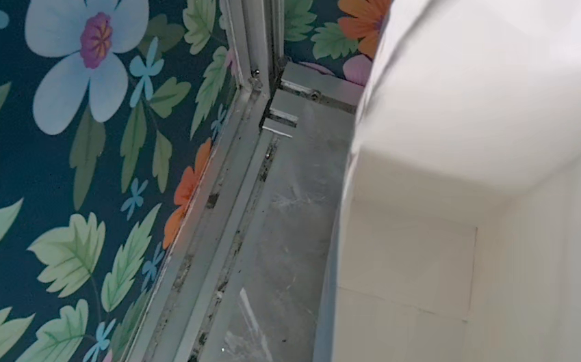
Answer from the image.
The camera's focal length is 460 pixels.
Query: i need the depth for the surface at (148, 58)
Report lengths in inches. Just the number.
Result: 10.8
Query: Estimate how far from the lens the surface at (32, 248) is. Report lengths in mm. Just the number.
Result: 233
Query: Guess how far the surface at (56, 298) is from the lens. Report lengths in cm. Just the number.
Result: 27.1
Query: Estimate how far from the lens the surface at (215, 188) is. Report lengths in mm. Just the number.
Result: 421
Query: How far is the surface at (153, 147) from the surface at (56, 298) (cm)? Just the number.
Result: 10.4
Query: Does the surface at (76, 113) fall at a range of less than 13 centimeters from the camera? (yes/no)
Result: No.
